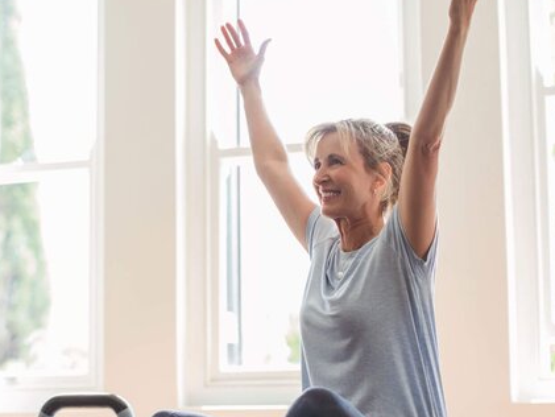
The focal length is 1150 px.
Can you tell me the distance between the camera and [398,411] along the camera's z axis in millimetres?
2242

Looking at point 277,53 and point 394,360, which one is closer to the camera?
point 394,360

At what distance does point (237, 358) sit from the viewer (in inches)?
164

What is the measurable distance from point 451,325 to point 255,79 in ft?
4.69

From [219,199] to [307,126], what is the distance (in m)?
0.43

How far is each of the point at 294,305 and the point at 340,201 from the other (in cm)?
183

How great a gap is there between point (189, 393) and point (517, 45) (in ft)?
5.51

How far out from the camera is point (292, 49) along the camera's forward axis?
4376mm

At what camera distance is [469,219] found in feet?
12.6

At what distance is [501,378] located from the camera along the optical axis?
3.73 meters

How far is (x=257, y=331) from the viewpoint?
419 centimetres

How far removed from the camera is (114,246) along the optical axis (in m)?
4.17

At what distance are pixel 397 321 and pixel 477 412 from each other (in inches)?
61.8

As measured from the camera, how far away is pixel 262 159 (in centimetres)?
274

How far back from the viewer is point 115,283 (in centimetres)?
414

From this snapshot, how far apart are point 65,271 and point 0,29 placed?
41.5 inches

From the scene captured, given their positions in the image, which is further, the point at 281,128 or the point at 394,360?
the point at 281,128

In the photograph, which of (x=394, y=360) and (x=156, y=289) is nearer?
(x=394, y=360)

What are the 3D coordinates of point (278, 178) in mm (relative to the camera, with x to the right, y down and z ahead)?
(3, -70, 2723)

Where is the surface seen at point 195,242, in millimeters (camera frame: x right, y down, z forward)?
(-300, 123, 4209)

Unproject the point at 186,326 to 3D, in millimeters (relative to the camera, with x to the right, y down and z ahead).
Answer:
(-330, 428, 4147)
